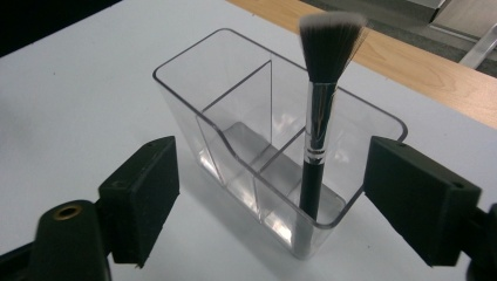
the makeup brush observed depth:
4.0 in
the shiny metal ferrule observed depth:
4.7 in
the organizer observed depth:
8.0 in
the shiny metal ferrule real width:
0.4 in
